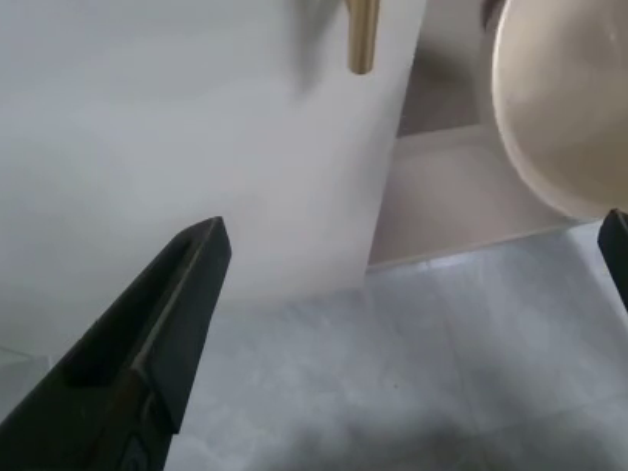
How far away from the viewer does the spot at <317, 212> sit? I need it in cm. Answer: 39.8 cm
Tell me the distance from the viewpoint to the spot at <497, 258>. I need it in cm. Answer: 74.3 cm
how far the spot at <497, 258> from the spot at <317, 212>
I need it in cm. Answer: 44.6 cm
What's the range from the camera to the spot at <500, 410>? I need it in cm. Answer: 66.1 cm
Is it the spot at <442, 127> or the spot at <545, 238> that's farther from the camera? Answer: The spot at <545, 238>
